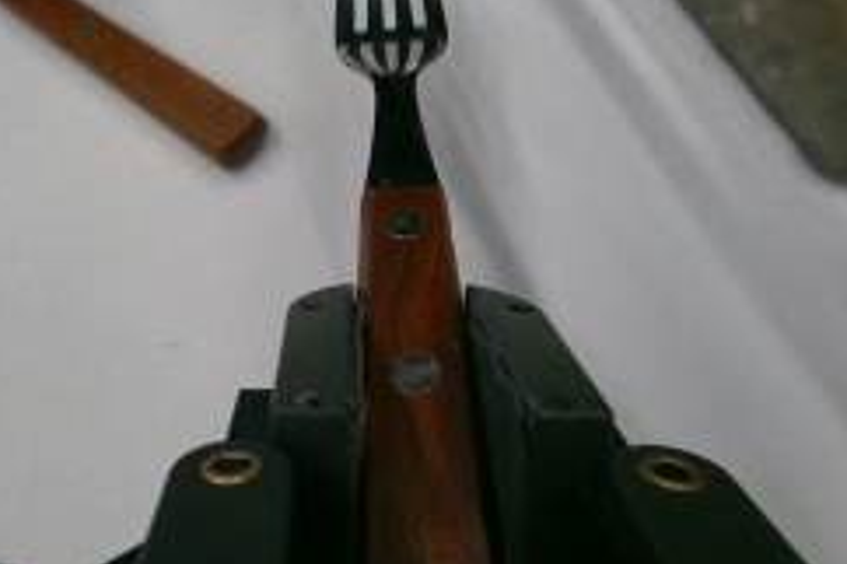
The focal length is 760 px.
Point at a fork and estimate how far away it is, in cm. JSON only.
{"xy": [390, 47], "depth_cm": 16.7}
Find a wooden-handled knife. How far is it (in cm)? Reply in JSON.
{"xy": [194, 106], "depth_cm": 19.0}
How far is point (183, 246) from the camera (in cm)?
18.4
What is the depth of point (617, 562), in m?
0.06
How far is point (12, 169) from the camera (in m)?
0.20
